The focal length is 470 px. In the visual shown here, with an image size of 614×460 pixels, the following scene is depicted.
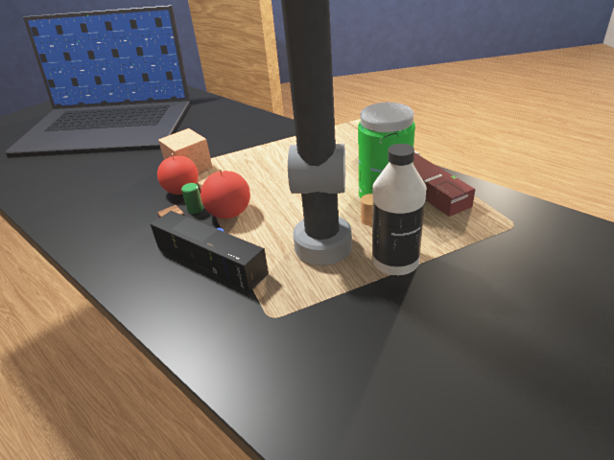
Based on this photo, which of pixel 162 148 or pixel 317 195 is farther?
pixel 162 148

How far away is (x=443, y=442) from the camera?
437 mm

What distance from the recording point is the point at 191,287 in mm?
632

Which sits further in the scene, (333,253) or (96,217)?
(96,217)

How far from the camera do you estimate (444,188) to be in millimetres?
715

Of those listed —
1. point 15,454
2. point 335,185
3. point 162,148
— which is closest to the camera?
point 335,185

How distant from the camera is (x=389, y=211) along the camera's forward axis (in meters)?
0.56

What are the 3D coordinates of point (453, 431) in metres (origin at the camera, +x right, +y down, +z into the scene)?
(0.139, 0.192, 0.444)

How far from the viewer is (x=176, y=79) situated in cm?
112.6

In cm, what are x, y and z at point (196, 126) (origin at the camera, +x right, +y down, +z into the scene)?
(-24.9, -23.2, 105.2)

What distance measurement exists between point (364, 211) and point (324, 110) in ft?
0.71

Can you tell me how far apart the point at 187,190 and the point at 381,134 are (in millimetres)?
316

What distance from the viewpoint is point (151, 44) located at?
3.580 feet

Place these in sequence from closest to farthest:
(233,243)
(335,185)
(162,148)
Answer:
(335,185)
(233,243)
(162,148)

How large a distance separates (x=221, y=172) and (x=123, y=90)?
0.59 m

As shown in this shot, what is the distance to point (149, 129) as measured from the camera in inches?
40.51

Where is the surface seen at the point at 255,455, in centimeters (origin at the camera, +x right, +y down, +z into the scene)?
(-4.9, 21.6, 44.7)

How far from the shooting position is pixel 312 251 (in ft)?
2.07

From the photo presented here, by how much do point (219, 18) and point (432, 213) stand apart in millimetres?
2215

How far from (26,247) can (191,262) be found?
5.319ft

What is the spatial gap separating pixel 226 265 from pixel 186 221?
10.9cm

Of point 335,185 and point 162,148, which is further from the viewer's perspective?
point 162,148

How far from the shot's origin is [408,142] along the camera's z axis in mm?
678
